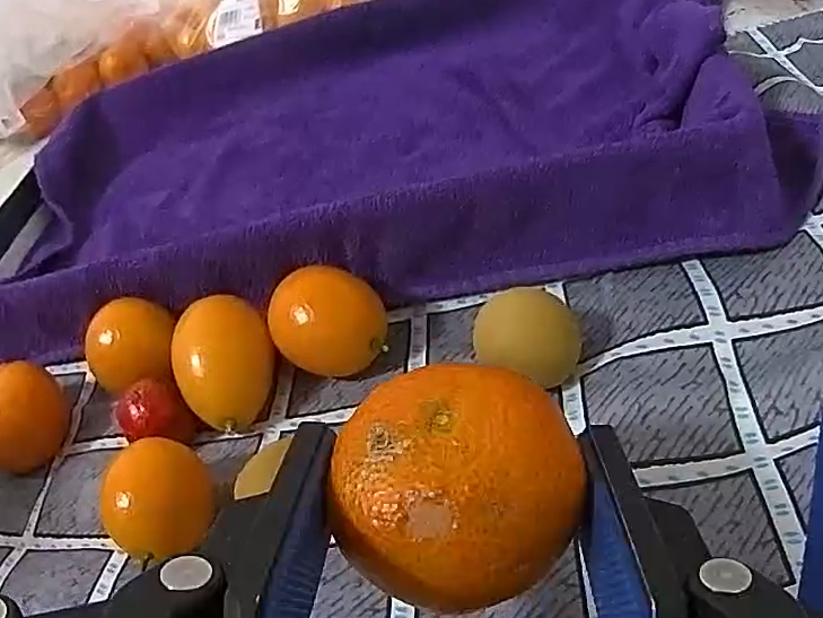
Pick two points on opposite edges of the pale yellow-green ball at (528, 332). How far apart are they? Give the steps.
Real size ≈ 2.9 cm
Edge pixels: (476, 312), (582, 354)
Size in pixels = √((582 - 476)² + (354 - 312)²) = 114 px
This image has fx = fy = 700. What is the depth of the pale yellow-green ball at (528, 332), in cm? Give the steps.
Distance = focal length × real size / size in pixels = 700 × 2.9 / 114 = 17.8 cm
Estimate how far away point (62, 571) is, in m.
0.162
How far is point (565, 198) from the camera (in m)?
0.196
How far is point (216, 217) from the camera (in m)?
0.287
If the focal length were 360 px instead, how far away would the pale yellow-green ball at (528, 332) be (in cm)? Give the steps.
Distance = focal length × real size / size in pixels = 360 × 2.9 / 114 = 9.2 cm
